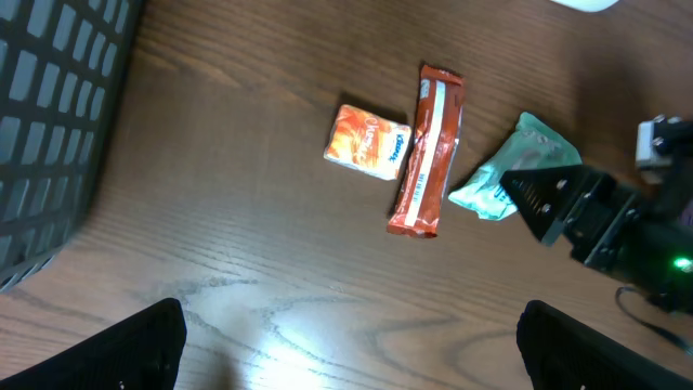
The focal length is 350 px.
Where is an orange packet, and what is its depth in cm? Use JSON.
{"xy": [415, 218], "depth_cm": 34.9}
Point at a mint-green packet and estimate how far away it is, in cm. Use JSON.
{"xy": [535, 150], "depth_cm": 36.2}
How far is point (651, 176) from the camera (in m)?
0.279
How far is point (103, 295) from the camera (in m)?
0.338
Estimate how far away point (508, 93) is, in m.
0.382
